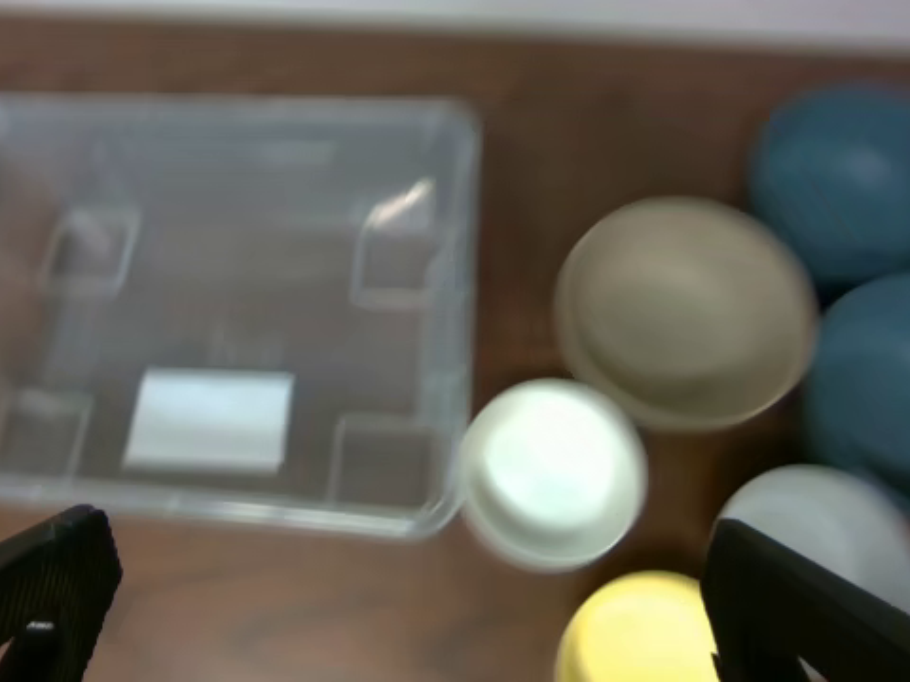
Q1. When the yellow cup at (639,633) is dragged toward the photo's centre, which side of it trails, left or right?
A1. Right

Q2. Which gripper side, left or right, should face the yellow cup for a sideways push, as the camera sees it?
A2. Right

